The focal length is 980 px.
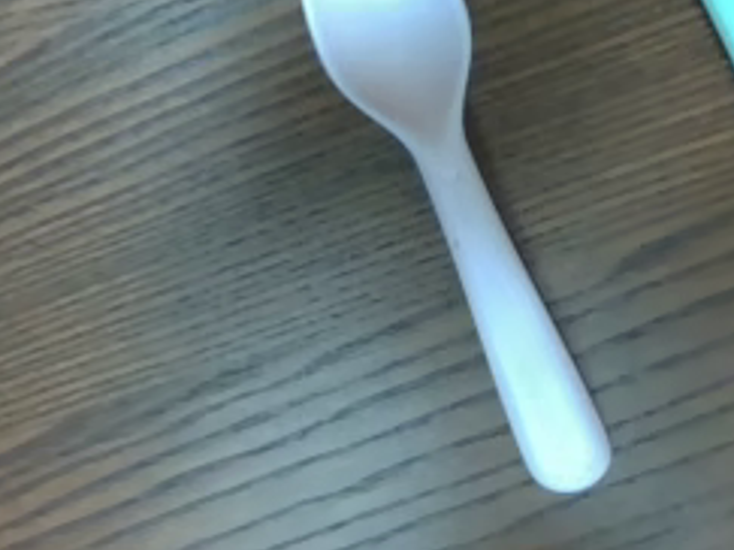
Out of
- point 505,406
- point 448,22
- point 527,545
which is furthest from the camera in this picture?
point 527,545

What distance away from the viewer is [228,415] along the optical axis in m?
0.26

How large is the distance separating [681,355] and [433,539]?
8.3 cm

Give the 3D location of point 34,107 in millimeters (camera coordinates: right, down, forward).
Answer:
(-75, -38, 222)

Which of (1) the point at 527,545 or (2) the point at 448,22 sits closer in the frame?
(2) the point at 448,22

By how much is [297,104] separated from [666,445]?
13.2cm

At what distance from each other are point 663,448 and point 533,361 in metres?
0.05

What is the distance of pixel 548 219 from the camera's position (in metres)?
0.23

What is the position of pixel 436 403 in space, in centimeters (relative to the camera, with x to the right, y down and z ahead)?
(1.8, 3.3, 25.4)

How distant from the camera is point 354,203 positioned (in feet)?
0.76

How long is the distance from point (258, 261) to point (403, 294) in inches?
1.42

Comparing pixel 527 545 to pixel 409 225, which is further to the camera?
pixel 527 545

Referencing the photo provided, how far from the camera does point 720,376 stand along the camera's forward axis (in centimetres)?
25.1

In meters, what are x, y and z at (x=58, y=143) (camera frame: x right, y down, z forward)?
(-0.071, -0.030, 0.226)

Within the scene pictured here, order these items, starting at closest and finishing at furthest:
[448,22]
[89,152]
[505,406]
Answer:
[448,22], [89,152], [505,406]

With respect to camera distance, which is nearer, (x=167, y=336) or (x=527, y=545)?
(x=167, y=336)

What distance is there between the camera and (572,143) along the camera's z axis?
0.740 feet

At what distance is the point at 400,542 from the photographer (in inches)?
10.68

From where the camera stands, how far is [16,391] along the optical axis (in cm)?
25.2

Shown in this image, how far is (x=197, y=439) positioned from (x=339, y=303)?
0.176 ft

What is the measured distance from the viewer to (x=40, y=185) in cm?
23.0

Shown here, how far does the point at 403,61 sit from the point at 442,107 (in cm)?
1.4

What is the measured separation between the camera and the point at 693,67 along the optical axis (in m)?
0.22
